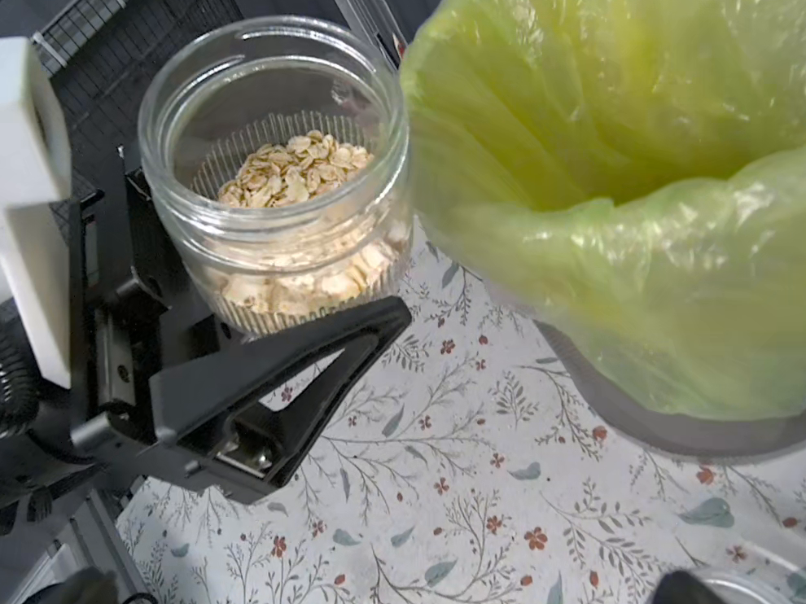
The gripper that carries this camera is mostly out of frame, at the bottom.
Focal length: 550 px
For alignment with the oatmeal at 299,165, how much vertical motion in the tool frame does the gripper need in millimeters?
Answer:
Nudge it 43 mm up.
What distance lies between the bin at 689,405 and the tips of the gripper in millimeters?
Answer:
The fingertips are 196 mm from the bin at 689,405.
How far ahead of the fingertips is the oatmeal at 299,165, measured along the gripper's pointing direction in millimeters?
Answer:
109 mm forward.
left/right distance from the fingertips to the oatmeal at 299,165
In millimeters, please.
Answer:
Best guess: 30 mm to the left.
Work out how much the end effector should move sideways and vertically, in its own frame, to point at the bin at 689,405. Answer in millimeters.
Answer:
To line the gripper up with the bin at 689,405 in its own frame, it should move 131 mm to the right and 61 mm down.
